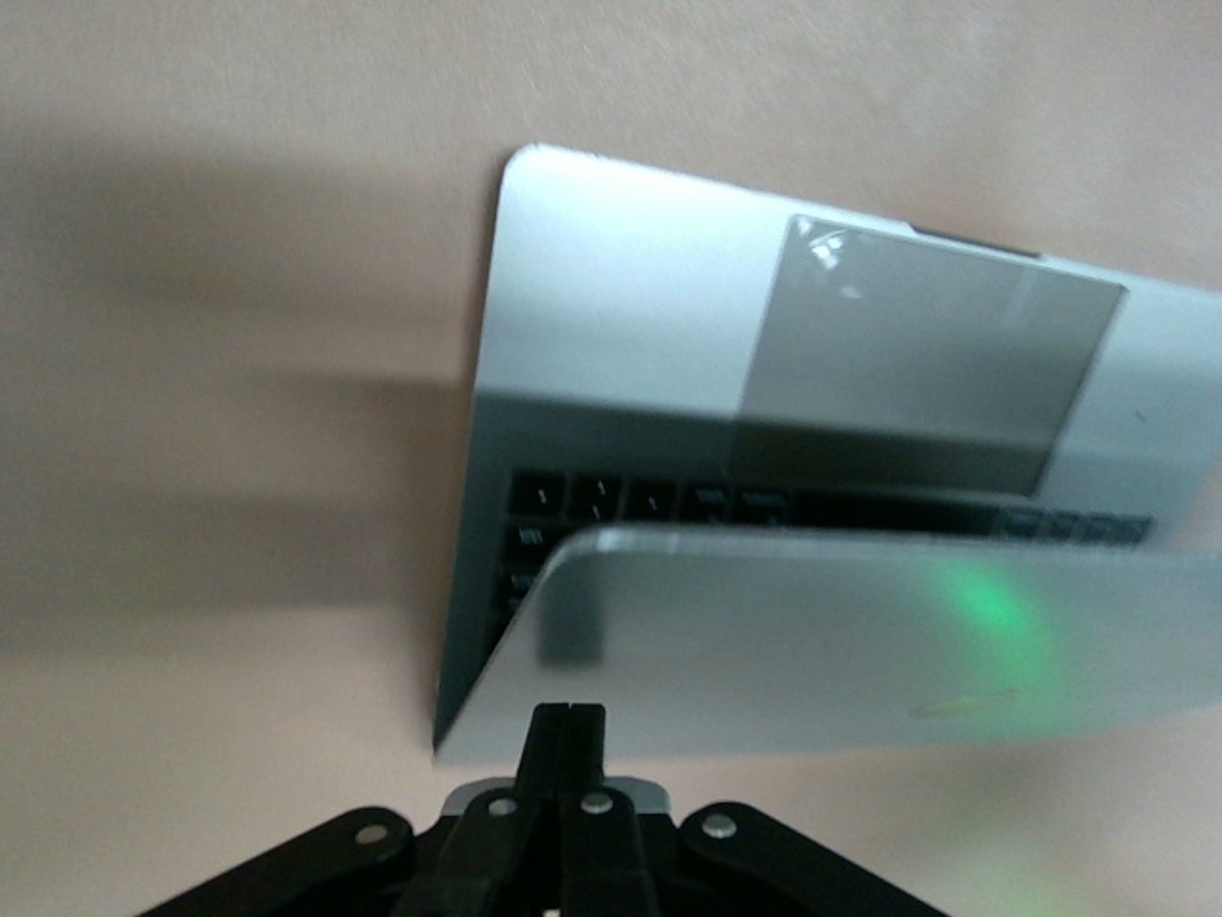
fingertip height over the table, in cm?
9.3 cm
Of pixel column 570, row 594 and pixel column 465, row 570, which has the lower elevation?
Pixel column 465, row 570
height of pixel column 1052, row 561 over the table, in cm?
9.7 cm
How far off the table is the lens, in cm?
21.3 cm
